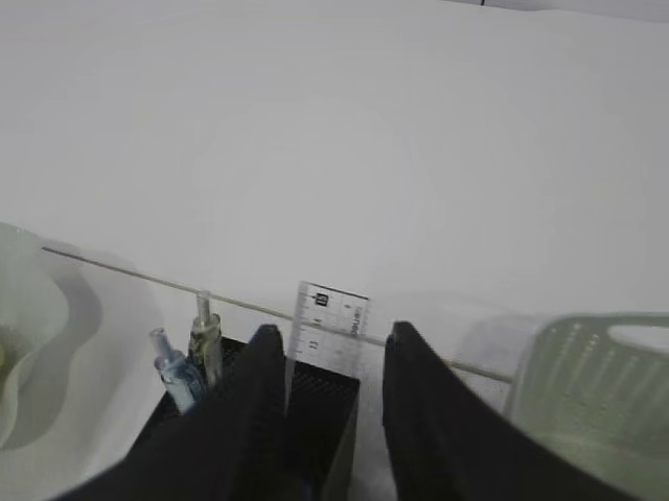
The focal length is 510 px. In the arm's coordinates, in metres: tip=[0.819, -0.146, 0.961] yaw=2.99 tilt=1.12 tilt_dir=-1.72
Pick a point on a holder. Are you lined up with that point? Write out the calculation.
Holder: pixel (324, 416)
Spot straight below the gripper: (329, 452)
Gap right in the image ≈ -0.001 m
Gap up in the image ≈ 0.014 m
Image right, in the arm's axes = (cos(yaw), sin(yaw)) = (cos(2.99), sin(2.99)) = (-0.989, 0.151)
Image up, in the arm's axes = (-sin(yaw), cos(yaw)) = (-0.151, -0.989)
Move = gap right · image right + gap up · image up = -0.001 · (-0.989, 0.151) + 0.014 · (-0.151, -0.989) = (-0.001, -0.014) m
Goal = tip + move = (0.819, -0.146) + (-0.001, -0.014) = (0.818, -0.160) m
Length of the move = √((-0.001)² + (-0.014)²) = 0.014 m
Lined up (within 0.02 m)? 0.014 < 0.02, so yes
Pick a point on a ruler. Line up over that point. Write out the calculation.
Ruler: pixel (330, 326)
Spot straight below the gripper: (329, 452)
Gap right in the image ≈ 0.001 m
Gap up in the image ≈ 0.042 m
Image right, in the arm's axes = (cos(yaw), sin(yaw)) = (cos(2.99), sin(2.99)) = (-0.989, 0.151)
Image up, in the arm's axes = (-sin(yaw), cos(yaw)) = (-0.151, -0.989)
Move = gap right · image right + gap up · image up = 0.001 · (-0.989, 0.151) + 0.042 · (-0.151, -0.989) = (-0.007, -0.041) m
Goal = tip + move = (0.819, -0.146) + (-0.007, -0.041) = (0.812, -0.187) m
Length of the move = √((-0.007)² + (-0.041)²) = 0.042 m
Lined up already (within 0.02 m)? 0.042 ≥ 0.02, so no
